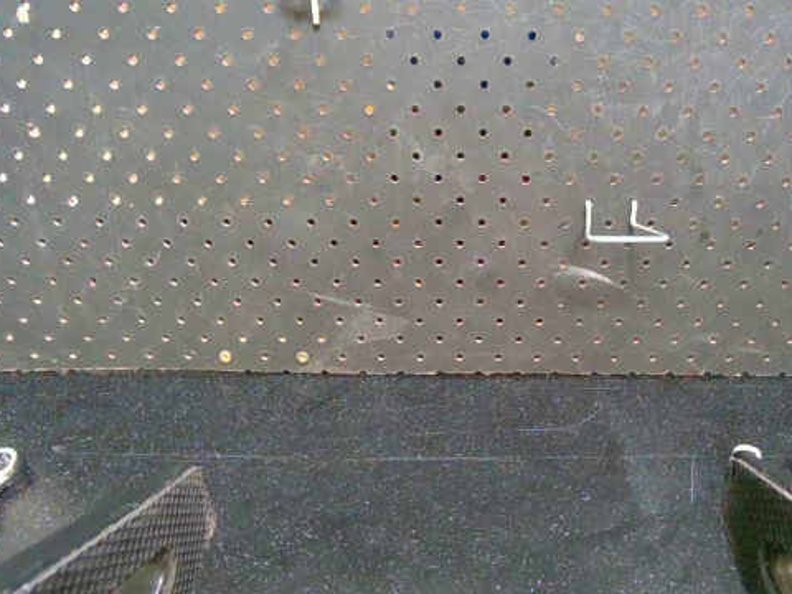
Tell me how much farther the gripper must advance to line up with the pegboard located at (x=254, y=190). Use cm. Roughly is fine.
24cm.
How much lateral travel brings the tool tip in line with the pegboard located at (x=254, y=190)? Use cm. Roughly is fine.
Left 13cm.
